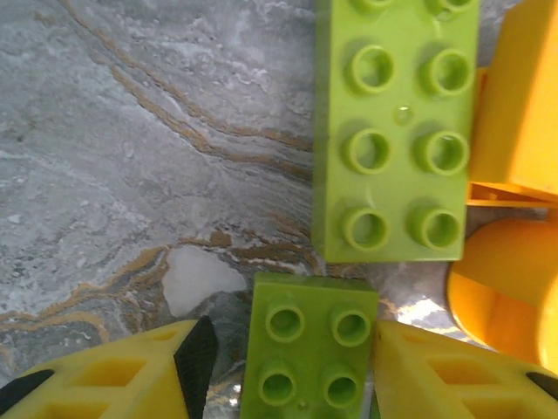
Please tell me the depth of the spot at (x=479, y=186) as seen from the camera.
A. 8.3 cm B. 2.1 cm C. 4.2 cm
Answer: A. 8.3 cm
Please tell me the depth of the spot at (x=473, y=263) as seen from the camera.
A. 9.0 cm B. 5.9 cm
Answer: A. 9.0 cm
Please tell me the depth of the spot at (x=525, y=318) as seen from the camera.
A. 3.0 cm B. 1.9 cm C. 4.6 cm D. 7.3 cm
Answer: D. 7.3 cm
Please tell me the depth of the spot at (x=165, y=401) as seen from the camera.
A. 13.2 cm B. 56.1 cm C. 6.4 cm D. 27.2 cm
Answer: C. 6.4 cm
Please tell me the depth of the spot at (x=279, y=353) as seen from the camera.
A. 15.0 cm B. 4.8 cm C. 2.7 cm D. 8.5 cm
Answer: D. 8.5 cm
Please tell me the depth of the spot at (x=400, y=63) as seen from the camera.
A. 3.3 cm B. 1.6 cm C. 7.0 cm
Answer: C. 7.0 cm
